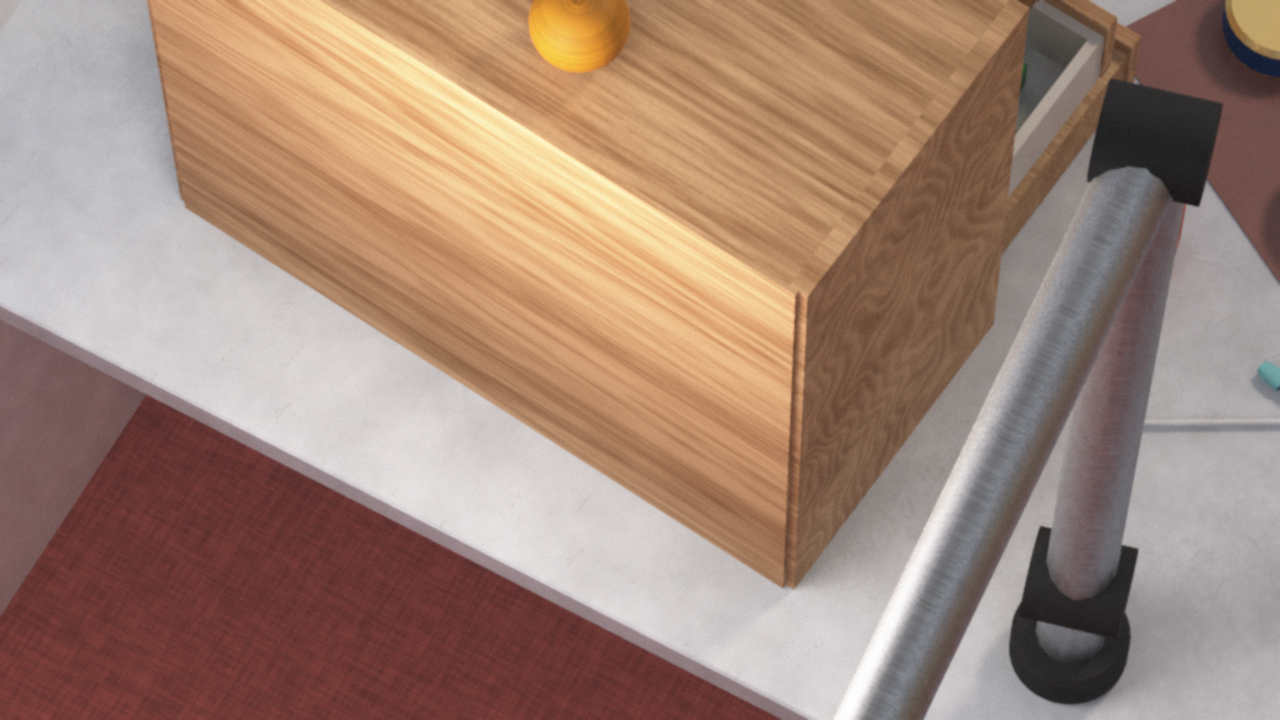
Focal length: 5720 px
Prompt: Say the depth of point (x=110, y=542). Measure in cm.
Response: 467 centimeters or so.

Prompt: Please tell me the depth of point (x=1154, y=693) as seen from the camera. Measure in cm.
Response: About 381 centimeters from the camera.

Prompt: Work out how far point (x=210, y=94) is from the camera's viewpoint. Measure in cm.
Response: The camera is 377 centimeters from point (x=210, y=94).

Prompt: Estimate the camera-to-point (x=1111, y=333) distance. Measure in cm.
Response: Point (x=1111, y=333) sits about 340 centimeters away.

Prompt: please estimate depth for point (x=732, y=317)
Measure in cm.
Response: Its depth is about 353 centimeters.

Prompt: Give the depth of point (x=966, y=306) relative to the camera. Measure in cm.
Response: Maybe 382 centimeters.

